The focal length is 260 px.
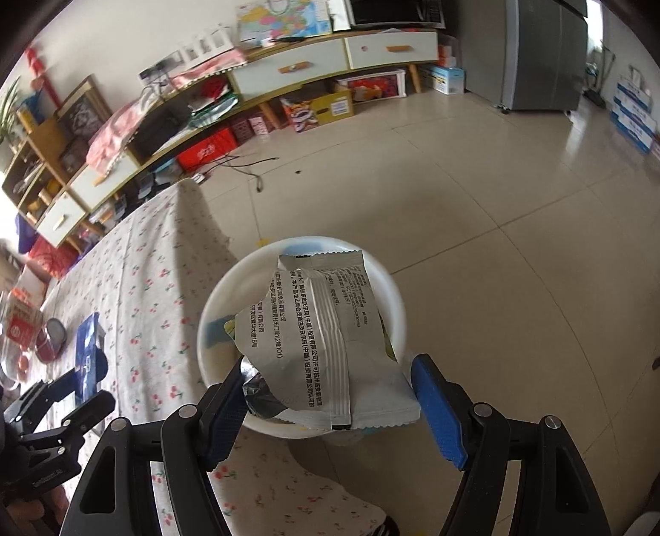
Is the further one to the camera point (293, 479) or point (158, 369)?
point (293, 479)

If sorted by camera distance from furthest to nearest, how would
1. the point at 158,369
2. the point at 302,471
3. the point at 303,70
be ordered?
the point at 303,70
the point at 302,471
the point at 158,369

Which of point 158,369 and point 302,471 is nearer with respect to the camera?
point 158,369

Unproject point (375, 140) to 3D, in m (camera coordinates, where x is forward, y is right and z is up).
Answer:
(0.882, 0.165, 0.474)

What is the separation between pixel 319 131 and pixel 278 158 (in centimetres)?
22.3

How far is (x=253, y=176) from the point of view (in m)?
0.91

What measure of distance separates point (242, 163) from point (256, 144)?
0.476ft

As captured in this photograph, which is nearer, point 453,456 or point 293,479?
point 453,456

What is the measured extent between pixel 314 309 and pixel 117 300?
326 mm

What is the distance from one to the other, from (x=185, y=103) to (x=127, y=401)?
4.046 feet

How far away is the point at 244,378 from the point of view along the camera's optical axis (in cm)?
9.4

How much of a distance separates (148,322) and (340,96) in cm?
109.3

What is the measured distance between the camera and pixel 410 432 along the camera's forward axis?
0.39 meters

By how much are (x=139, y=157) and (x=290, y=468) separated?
1272mm

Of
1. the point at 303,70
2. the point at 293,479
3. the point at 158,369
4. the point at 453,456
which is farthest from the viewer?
the point at 303,70

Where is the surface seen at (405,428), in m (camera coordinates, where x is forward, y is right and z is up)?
(0.392, 0.136, -0.285)

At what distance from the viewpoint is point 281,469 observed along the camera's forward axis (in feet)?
0.79

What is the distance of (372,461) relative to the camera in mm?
371

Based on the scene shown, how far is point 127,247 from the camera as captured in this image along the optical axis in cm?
32.3

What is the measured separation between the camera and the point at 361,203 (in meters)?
0.71

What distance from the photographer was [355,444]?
394mm

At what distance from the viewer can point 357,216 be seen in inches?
26.91

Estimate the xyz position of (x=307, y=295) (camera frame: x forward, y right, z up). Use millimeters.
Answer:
(113, -10, -12)
